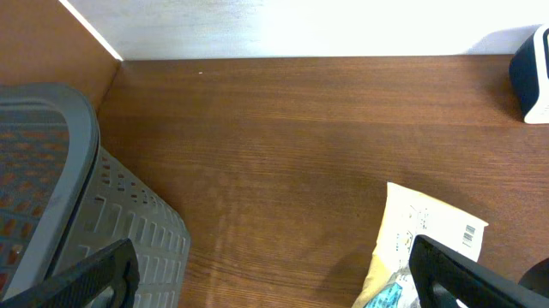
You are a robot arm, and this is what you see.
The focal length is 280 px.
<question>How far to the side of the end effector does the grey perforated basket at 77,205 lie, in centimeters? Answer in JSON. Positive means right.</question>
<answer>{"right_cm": -12.6}</answer>
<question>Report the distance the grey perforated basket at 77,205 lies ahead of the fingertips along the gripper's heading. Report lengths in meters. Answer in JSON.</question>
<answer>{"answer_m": 0.072}</answer>
